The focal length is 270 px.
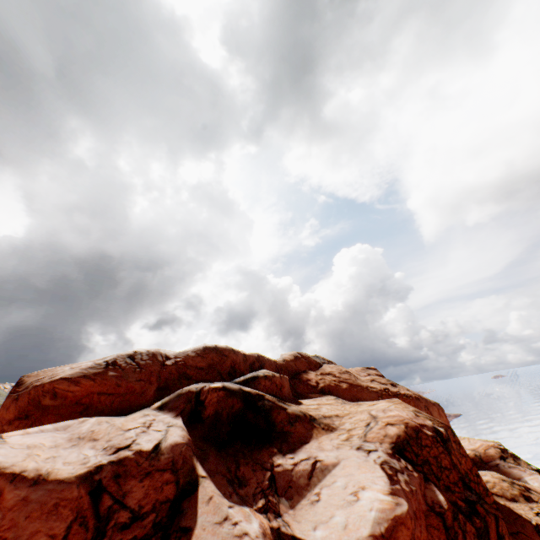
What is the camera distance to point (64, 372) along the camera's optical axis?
70.4 feet

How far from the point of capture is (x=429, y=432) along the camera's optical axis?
56.6 feet

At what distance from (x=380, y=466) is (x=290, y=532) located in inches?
223

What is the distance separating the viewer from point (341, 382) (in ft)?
103

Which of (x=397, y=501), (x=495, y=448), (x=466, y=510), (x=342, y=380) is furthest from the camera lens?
(x=495, y=448)

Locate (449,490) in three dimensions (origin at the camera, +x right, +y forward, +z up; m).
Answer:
(9.55, 14.38, -11.75)

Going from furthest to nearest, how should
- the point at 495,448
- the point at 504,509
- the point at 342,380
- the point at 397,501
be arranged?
the point at 495,448
the point at 342,380
the point at 504,509
the point at 397,501

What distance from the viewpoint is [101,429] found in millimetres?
15422

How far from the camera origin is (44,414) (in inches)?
776

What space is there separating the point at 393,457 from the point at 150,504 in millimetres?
12672

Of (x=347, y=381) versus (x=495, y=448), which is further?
(x=495, y=448)

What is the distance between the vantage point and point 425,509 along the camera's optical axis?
1298 cm

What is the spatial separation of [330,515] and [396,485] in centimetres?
345

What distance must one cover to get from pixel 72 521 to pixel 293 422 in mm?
12840

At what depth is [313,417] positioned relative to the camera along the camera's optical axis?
66.5 feet

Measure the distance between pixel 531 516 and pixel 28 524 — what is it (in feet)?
92.9

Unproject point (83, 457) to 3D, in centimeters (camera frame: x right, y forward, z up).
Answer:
(-892, 1288, -896)

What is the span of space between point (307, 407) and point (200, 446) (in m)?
9.92

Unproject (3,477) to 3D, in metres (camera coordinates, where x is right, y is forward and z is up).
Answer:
(-10.18, 10.32, -7.95)

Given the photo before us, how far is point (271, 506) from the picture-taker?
42.1 feet

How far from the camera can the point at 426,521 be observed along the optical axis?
12.5 metres

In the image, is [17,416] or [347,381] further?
[347,381]

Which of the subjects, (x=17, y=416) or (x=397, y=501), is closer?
(x=397, y=501)
